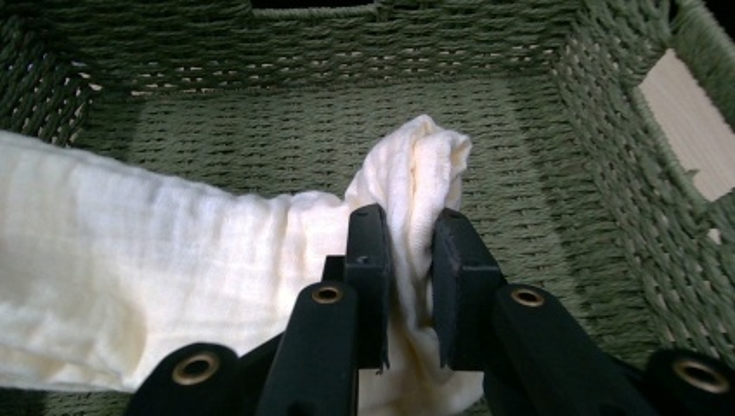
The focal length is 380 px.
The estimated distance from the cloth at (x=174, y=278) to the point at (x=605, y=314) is 226 millimetres.
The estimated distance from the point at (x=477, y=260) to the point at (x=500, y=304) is 10 millimetres.
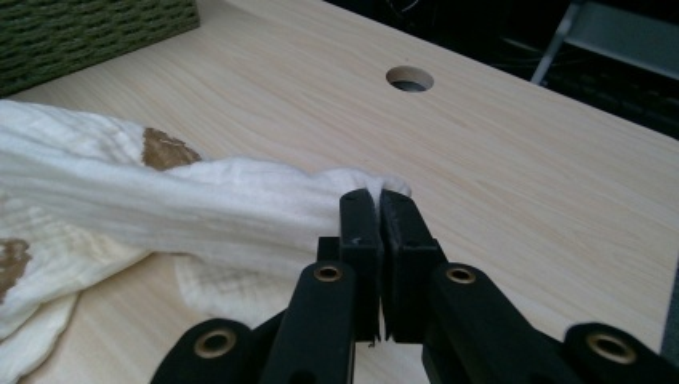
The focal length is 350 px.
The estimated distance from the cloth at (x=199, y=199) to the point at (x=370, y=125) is 204 millimetres.
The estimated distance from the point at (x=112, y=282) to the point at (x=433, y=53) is 368 millimetres.
